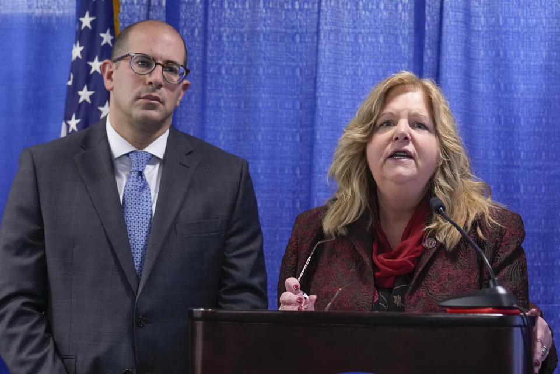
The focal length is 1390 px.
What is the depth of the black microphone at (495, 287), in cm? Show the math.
Opposite edges: (433, 196), (510, 309)
Actual span parallel to the image plane ~ 24.6 cm
Apparent span = sqrt((510 - 433)**2 + (309 - 196)**2) = 137 px
Depth = focal length * actual span / apparent span = 1390 * 24.6 / 137 = 249.6 cm
